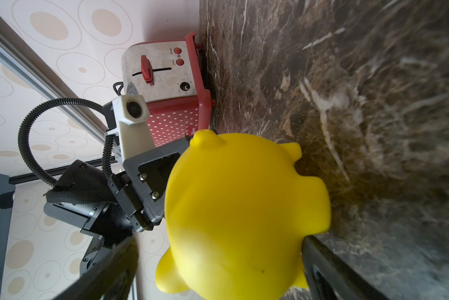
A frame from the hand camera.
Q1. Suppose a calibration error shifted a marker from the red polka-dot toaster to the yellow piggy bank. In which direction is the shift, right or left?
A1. Right

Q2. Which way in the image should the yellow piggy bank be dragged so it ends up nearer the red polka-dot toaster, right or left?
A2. Left

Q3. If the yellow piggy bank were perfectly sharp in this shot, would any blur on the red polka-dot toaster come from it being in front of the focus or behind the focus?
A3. Behind the focus

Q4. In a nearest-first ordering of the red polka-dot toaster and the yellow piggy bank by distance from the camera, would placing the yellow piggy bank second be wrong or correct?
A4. Wrong

